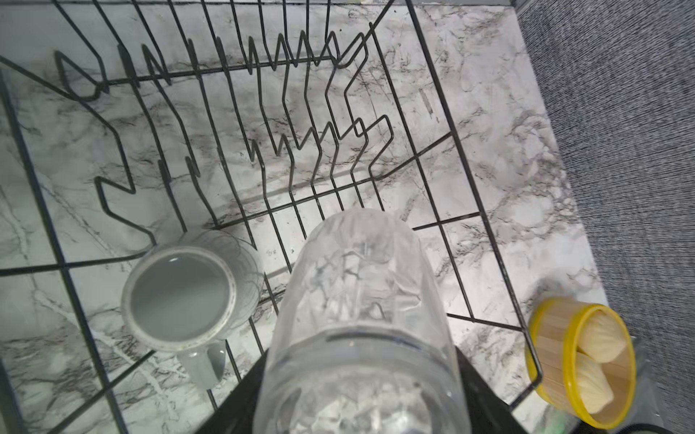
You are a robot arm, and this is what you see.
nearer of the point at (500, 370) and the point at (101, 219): the point at (101, 219)
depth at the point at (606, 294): 532 mm
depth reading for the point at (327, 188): 291 mm
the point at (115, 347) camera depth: 213 mm
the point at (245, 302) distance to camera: 156 mm
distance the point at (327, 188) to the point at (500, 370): 361 mm
